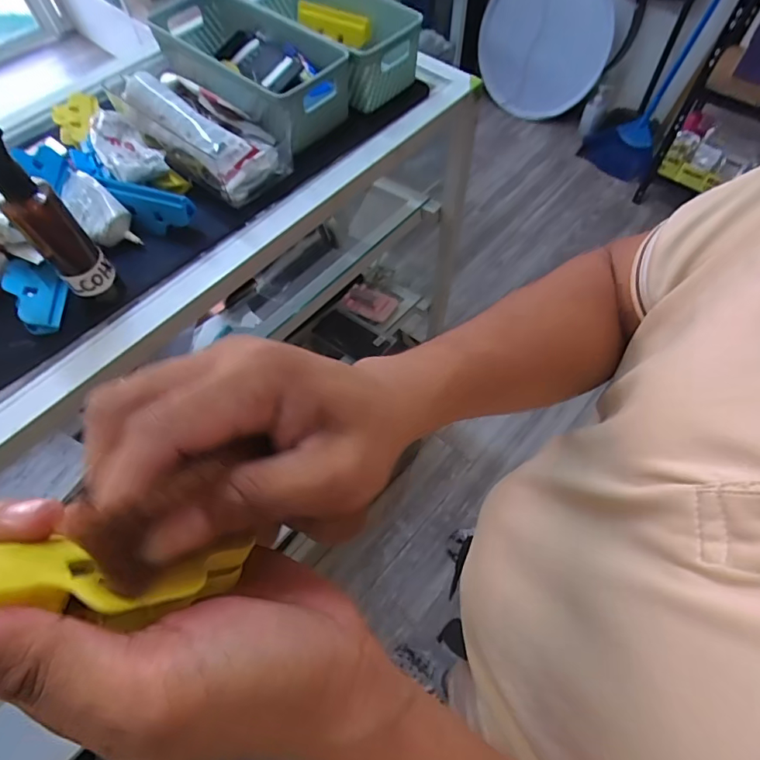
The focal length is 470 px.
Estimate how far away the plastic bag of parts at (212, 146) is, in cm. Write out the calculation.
Endpoints: (125, 79), (275, 179)
True size ≈ 18.1 cm
Size in pixels = √((275 - 125)² + (179 - 79)²) = 180 px
Depth = focal length × true size / size in pixels = 470 × 18.1 / 180 = 47.3 cm
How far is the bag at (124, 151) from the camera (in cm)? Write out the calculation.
Endpoints: (93, 117), (159, 177)
True size ≈ 8.7 cm
Size in pixels = √((159 - 93)² + (177 - 117)²) = 89 px
Depth = focal length × true size / size in pixels = 470 × 8.7 / 89 = 45.9 cm
